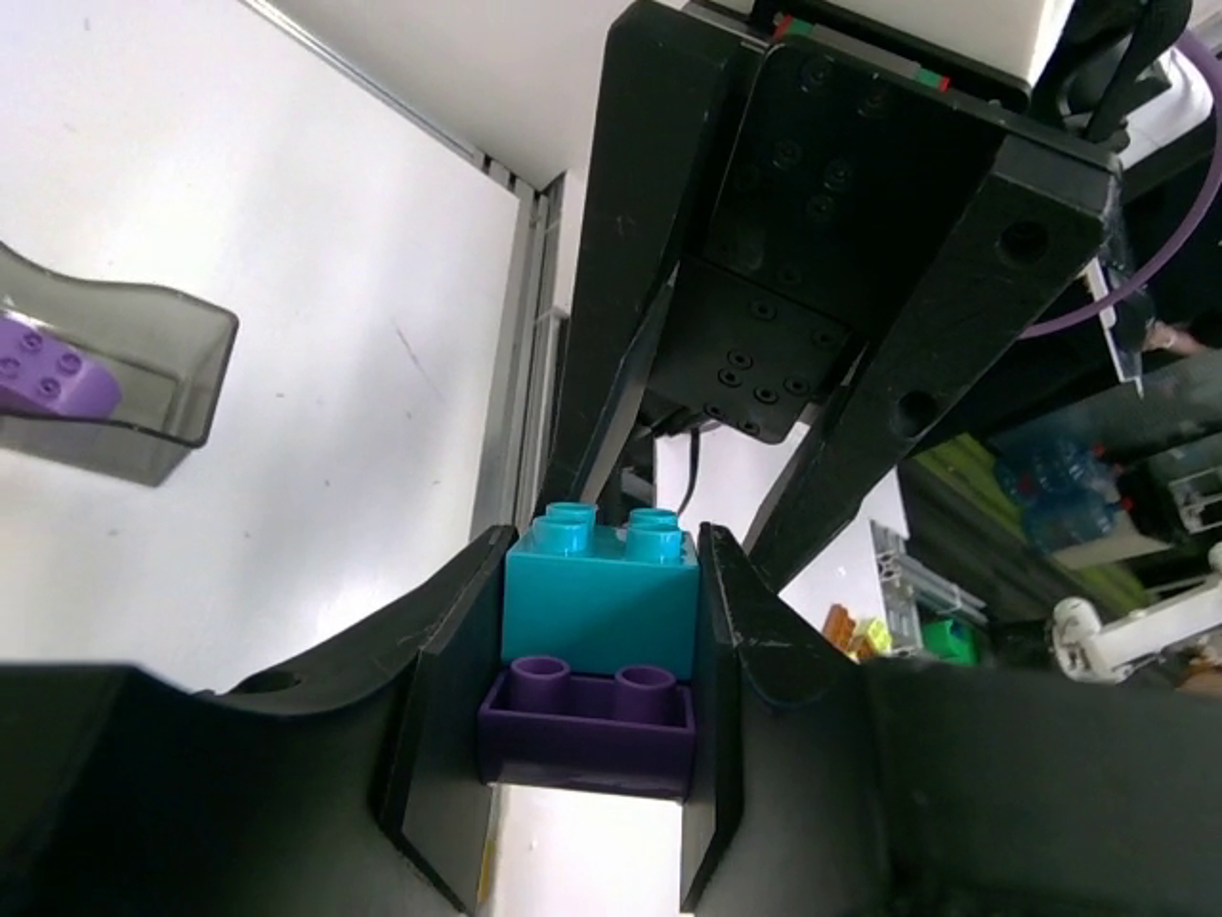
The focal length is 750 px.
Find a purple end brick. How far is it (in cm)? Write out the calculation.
Location: (562, 730)
Edge pixels: (581, 788), (591, 676)
Size in pixels = √((591 - 581)² + (788 - 676)²) = 112 px
Real size ≈ 1.6 cm
Distance = focal length · real size / size in pixels = 750 · 1.6 / 112 = 10.7 cm
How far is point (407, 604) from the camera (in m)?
0.102
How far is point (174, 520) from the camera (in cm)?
38.3
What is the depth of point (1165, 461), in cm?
408.0
